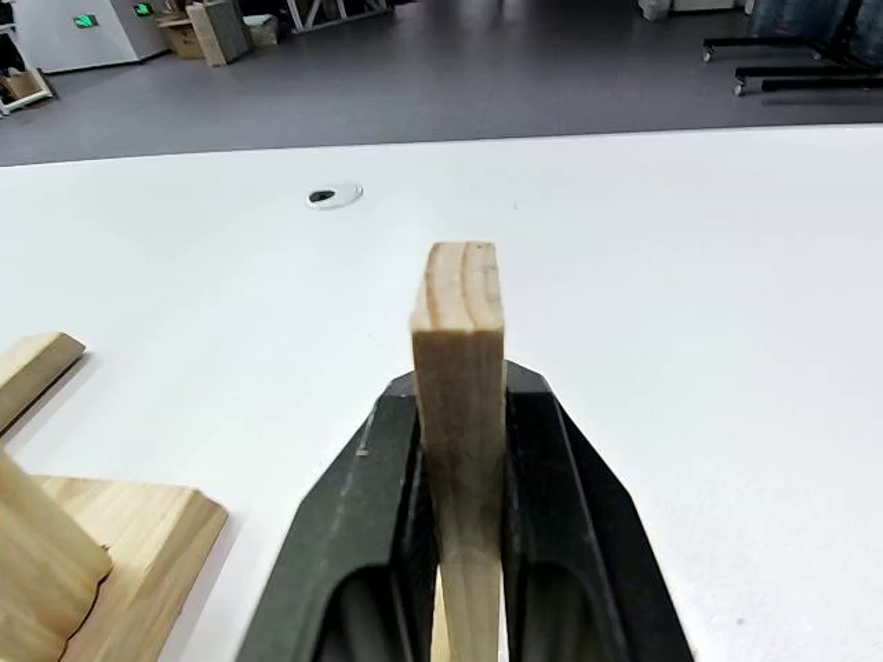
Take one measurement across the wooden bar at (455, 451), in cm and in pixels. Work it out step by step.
Real size ~ 1.3 cm
Edges: (423, 453), (505, 450)
Size in the image = sqrt((505 - 423)**2 + (453 - 450)**2) = 82 px
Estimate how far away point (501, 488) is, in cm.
6.8
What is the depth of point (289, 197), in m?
0.44
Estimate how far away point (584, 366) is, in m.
0.24
